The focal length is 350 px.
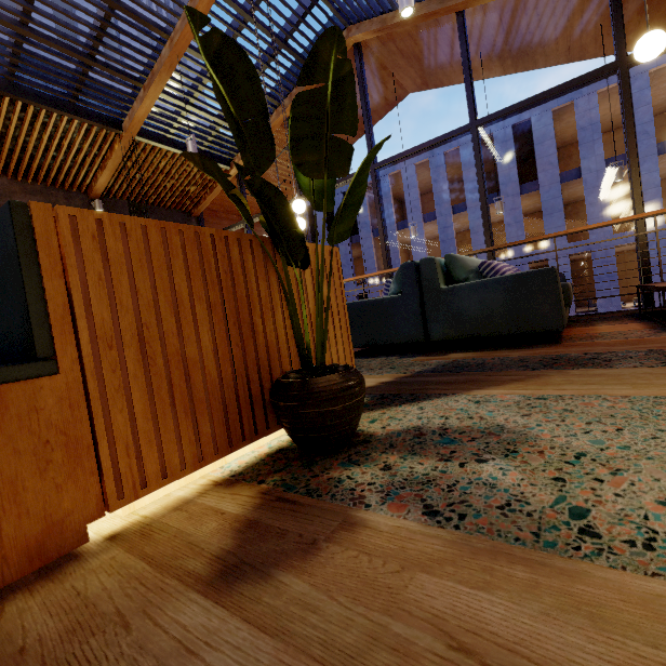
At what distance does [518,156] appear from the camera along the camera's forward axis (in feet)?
81.5

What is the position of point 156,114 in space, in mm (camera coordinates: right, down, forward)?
(-3617, -4488, 7101)

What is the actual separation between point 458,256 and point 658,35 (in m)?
2.09

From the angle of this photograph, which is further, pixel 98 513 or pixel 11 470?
pixel 98 513

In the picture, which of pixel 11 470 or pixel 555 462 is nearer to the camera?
pixel 11 470

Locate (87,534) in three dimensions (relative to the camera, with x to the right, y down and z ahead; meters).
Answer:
(-0.58, 0.47, 0.82)

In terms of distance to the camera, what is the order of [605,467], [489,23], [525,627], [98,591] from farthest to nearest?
[489,23]
[605,467]
[98,591]
[525,627]

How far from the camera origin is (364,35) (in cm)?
674

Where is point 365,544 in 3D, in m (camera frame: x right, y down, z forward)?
(0.06, 0.40, 0.66)

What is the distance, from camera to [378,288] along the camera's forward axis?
1030 inches

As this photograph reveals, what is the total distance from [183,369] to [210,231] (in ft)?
1.54

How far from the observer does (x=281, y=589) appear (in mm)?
582

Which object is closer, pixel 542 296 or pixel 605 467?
pixel 605 467

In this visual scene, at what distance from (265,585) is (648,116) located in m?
25.0

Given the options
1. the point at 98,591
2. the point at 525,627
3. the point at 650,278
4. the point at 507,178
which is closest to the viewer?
the point at 525,627

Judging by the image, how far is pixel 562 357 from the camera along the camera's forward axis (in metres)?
2.11

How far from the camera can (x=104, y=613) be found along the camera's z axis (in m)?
0.59

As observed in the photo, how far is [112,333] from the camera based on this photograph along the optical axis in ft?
2.96

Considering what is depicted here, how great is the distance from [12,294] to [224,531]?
0.73m

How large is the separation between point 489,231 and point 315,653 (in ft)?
21.5

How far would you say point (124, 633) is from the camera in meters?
0.54

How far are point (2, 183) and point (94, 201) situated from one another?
5.10 feet

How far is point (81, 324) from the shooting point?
85 centimetres
